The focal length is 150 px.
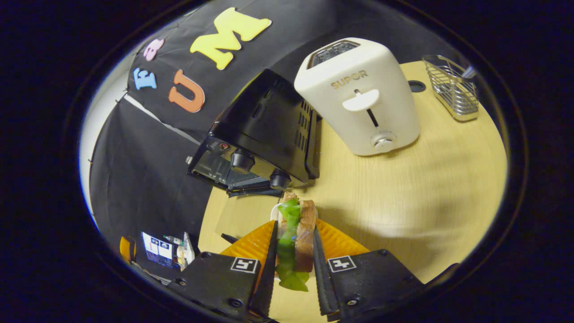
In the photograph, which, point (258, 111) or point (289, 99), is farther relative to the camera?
point (289, 99)

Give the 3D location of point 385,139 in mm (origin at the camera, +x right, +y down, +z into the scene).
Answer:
(129, -38, 160)

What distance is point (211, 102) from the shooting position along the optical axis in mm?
676

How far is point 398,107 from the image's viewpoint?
11.7cm

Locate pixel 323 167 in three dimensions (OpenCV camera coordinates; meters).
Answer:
(0.068, 0.005, 0.283)

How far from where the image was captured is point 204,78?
50.9cm

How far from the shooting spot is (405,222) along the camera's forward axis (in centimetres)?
12.9

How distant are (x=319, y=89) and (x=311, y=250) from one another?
16.9cm

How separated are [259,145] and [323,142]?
17.0 cm

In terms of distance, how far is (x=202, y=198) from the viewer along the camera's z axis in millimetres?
925

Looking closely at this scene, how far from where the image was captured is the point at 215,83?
21.22 inches

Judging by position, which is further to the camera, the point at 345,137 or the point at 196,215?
the point at 196,215

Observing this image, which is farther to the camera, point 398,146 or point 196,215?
point 196,215

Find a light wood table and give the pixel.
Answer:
(426, 179)

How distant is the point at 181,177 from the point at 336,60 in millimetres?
1093

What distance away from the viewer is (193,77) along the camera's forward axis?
0.49m

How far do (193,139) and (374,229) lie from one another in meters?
1.36

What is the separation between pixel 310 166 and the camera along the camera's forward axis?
0.25m
